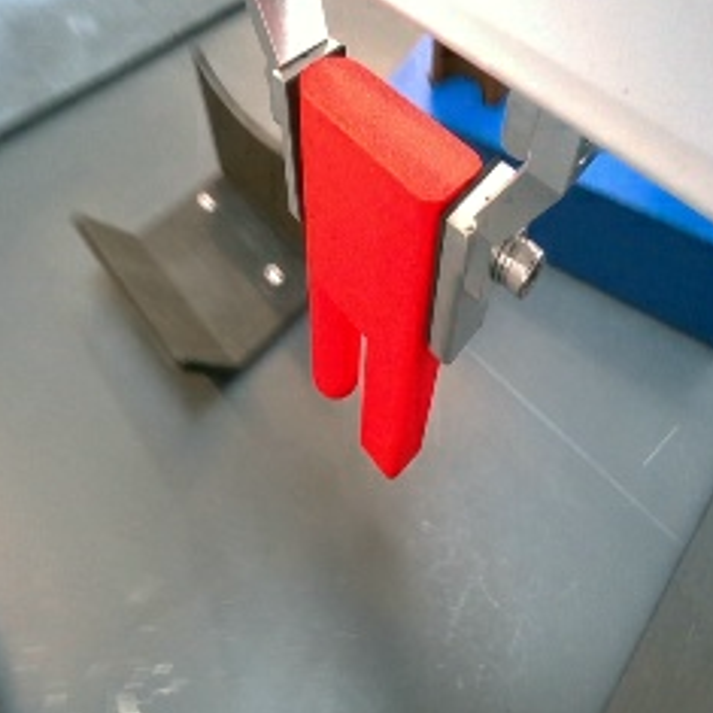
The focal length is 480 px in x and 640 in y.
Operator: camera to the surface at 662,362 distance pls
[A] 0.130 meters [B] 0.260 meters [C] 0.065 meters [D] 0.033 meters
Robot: B
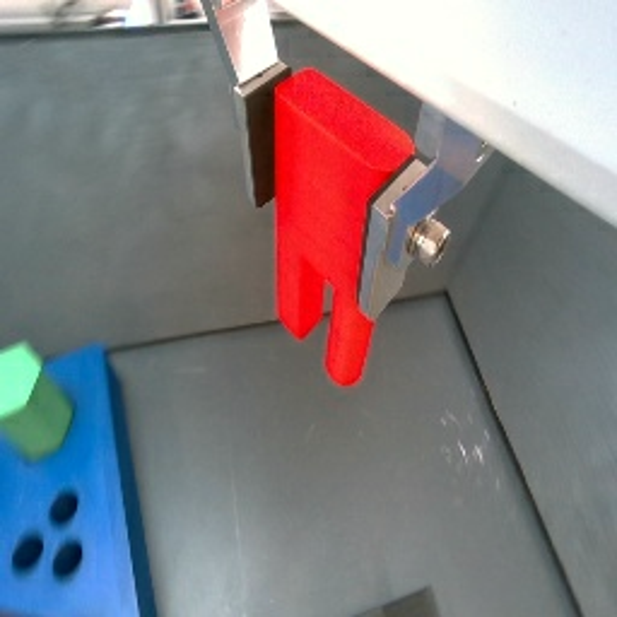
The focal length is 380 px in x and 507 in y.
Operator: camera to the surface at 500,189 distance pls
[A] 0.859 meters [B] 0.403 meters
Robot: B
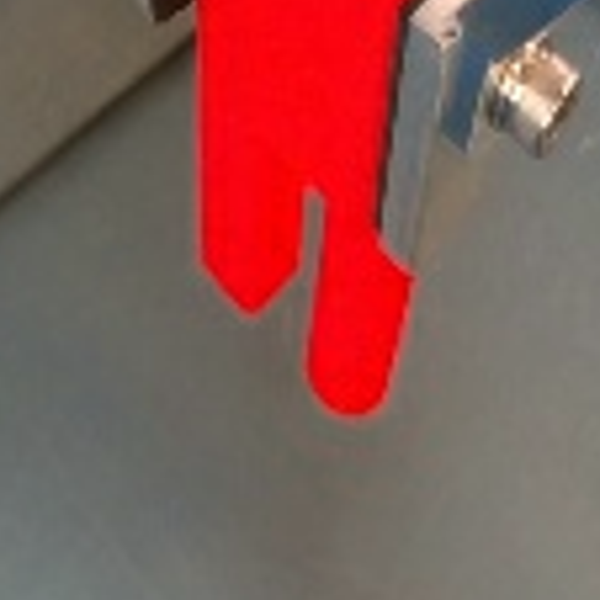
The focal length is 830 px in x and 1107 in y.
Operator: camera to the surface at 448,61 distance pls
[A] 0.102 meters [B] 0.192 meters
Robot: A
